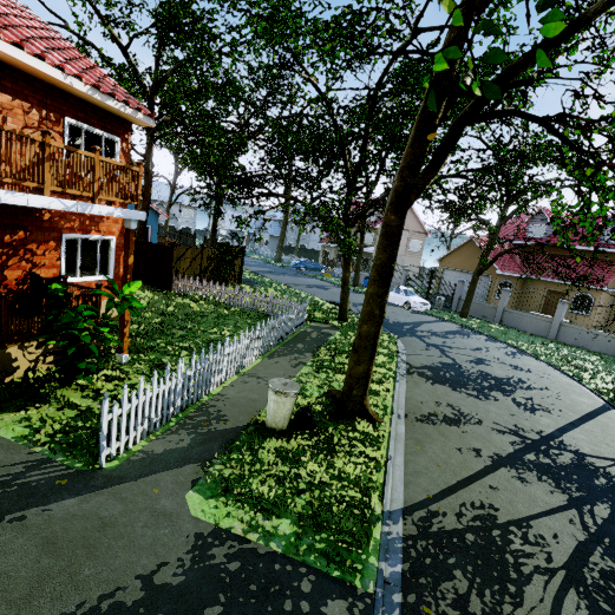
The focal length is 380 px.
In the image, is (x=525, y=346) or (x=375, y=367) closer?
(x=375, y=367)

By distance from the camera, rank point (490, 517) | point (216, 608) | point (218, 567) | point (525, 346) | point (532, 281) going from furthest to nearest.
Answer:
point (532, 281)
point (525, 346)
point (490, 517)
point (218, 567)
point (216, 608)

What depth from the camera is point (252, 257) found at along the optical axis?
54591 mm

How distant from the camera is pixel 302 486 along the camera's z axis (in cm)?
607

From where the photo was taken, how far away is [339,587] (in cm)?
445

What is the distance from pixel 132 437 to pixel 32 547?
2142 mm

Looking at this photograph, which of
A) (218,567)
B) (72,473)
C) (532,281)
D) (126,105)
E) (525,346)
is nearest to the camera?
(218,567)

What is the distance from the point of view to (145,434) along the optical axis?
6527 millimetres

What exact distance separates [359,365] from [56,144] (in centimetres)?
723

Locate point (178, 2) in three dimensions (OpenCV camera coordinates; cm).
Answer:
(-498, -1170, 1457)

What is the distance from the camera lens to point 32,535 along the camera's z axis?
425 centimetres

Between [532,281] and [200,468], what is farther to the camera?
[532,281]

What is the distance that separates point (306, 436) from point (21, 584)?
4.85m

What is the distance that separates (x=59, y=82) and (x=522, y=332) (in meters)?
26.3

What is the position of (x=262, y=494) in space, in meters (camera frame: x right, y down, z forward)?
(-0.69, 2.87, 5.71)

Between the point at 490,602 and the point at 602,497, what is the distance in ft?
14.3

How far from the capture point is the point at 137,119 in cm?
1146

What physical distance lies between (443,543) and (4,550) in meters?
5.57

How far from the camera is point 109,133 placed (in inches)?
437

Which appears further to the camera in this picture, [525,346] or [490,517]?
[525,346]

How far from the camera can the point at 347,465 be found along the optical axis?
6797 mm

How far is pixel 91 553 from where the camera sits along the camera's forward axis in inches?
164

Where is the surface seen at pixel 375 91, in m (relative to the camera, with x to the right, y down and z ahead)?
(2.69, -8.56, 15.32)
